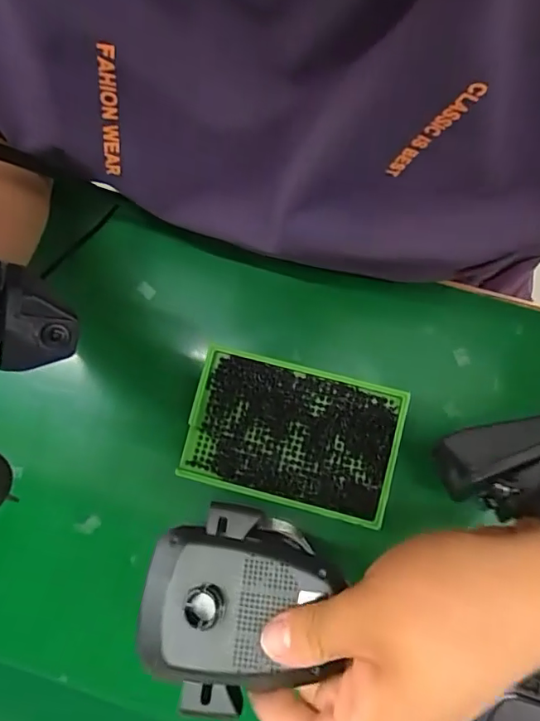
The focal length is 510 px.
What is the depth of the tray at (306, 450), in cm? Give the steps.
Opposite edges: (190, 410), (395, 462)
True span ≈ 14.1 cm
Span in pixels = sqrt((395 - 190)^2 + (462 - 410)^2) = 211 px
Depth = focal length * true span / span in pixels = 510 * 14.1 / 211 = 34.1 cm
